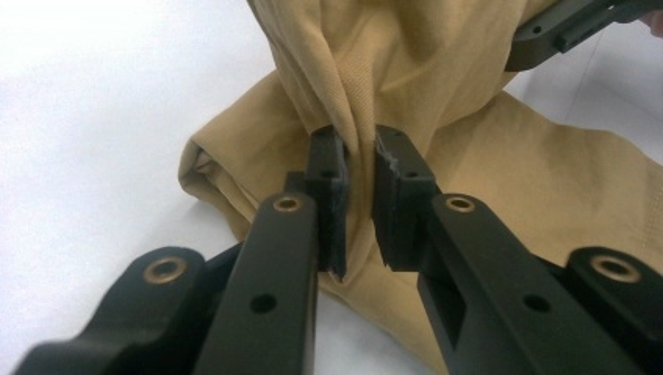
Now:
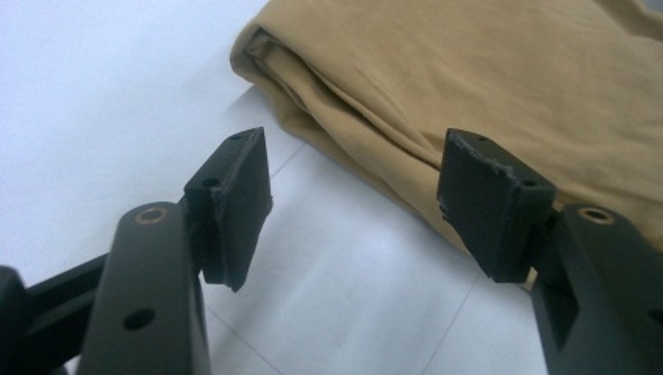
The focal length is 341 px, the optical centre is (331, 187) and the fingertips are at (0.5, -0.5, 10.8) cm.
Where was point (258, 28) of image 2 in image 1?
[198, 147]
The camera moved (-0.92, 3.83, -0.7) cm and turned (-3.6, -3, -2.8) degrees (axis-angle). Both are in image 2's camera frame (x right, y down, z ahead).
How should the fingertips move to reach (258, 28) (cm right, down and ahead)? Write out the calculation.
Match in image 1: (198, 147)
Lens distortion: small
Corrected for the turn = (198, 147) rotated by (3.6, 3, 2.8) degrees = (220, 120)
Disparity in y = 120 - 28 = 92 px
Pixels from centre = 120 - 187 = -67 px
Depth = (focal length · move down - pixels from centre · move ahead) / disparity = (341 · 3.83 - (-67) · (-0.7)) / 92 = (1306.03 - 46.9) / 92 = 1259.13 / 92 = 13.7 cm
Right of the camera = (x - centre x) · depth / focal length = (258 - 331) · 13.7 / 341 = -2.9 cm
Down from the camera = (y - centre y) · depth / focal length = (28 - 187) · 13.7 / 341 = -6.4 cm
From the fingertips = (right, down, depth) - fingertips = (-2.9, -6.4, 13.7) - (0.5, -0.5, 10.8) = (-3.4, -5.9, 2.9) cm
Is that point where the fingertips would close? no
